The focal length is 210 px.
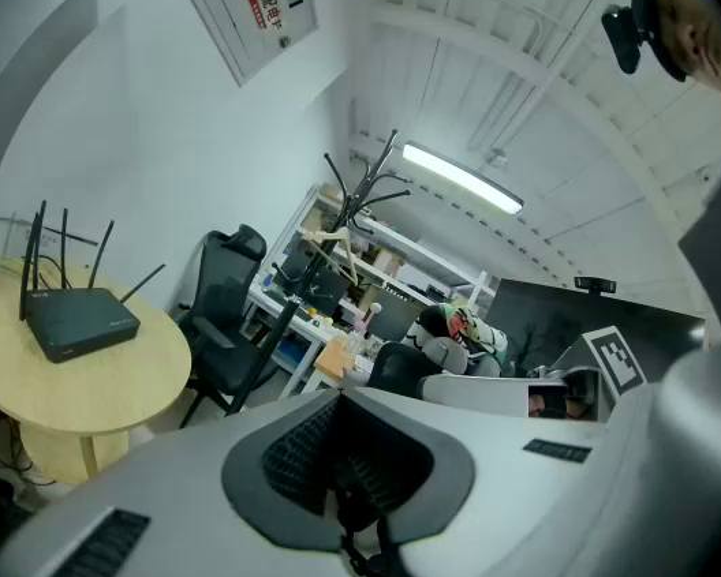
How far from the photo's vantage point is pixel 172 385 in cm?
32.3

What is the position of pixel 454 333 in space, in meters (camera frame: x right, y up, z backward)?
(0.304, -0.146, -0.637)

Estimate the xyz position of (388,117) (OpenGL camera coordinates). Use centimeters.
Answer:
(33.1, 180.5, -179.6)

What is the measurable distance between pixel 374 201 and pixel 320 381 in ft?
2.72

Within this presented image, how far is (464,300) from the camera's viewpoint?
1994 mm

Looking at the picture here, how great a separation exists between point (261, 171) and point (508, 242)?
3196mm

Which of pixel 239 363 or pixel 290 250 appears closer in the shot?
pixel 239 363

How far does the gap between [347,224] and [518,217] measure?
2492mm

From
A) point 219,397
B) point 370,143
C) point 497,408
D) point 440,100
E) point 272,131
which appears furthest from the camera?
point 370,143

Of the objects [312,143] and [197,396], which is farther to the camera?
[312,143]

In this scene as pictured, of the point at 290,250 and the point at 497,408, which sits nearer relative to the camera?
the point at 497,408

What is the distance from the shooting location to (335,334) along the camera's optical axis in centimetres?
161.2

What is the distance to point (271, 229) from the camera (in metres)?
1.68

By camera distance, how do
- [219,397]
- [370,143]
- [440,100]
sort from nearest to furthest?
[219,397] < [440,100] < [370,143]

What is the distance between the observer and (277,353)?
199.8 cm

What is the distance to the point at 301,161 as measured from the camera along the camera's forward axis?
1.52 meters

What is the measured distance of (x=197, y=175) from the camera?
63.5 centimetres

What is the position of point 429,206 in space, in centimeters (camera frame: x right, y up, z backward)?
(96.6, 112.6, -267.6)

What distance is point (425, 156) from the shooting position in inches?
61.81

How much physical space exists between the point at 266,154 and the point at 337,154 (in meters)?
1.41

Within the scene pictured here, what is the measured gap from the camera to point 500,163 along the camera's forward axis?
4.047 ft

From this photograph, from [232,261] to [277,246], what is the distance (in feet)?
2.94

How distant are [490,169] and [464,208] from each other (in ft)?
2.67
